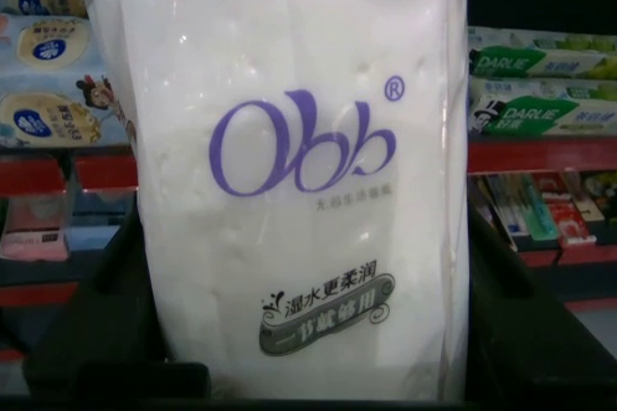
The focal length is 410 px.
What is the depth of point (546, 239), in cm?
80.9
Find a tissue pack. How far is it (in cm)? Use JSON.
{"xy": [8, 70], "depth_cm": 30.0}
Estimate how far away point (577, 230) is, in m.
0.820
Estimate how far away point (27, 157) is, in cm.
37.6
